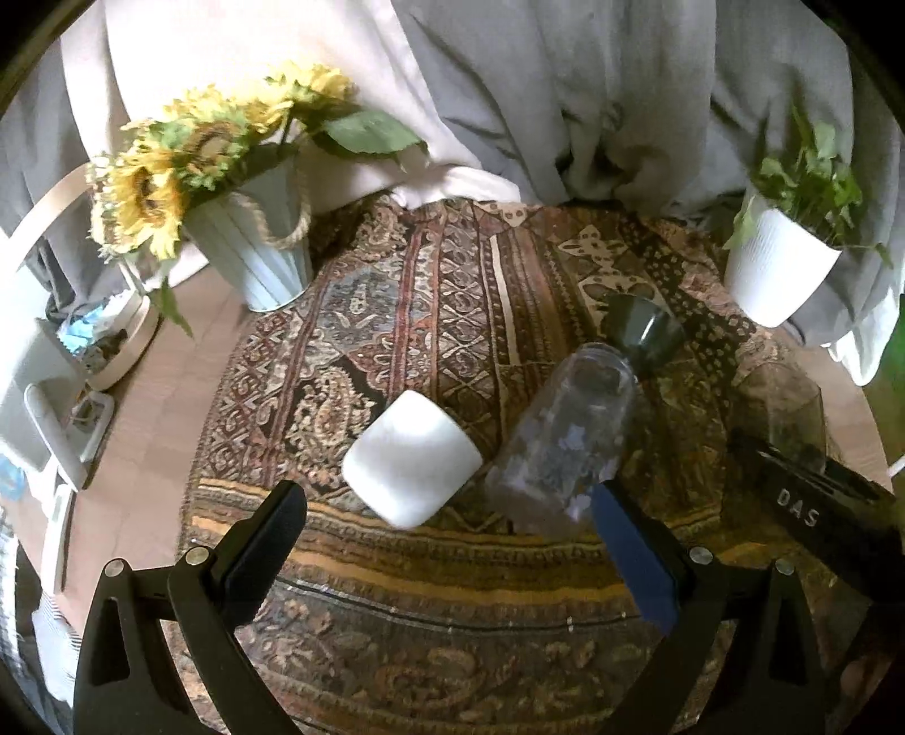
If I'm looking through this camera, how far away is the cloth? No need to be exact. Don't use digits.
thirty-five centimetres
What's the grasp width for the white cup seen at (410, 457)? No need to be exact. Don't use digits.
seven centimetres
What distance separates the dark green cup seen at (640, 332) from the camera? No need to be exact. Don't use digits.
twenty-four centimetres
